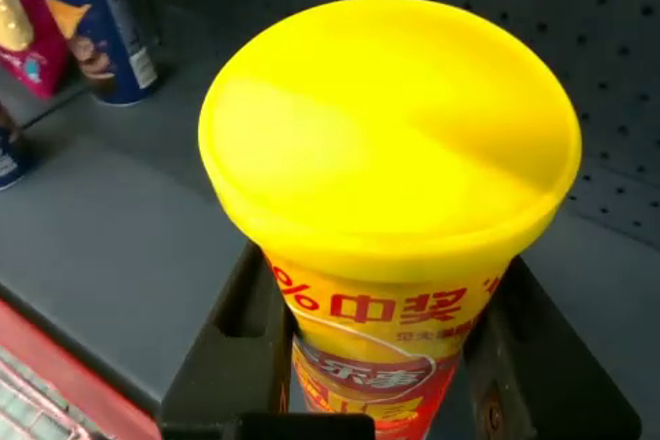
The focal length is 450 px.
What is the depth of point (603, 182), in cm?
33.6
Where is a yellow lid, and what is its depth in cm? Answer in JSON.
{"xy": [388, 126], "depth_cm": 7.2}
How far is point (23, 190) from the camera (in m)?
0.359
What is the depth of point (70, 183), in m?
0.365
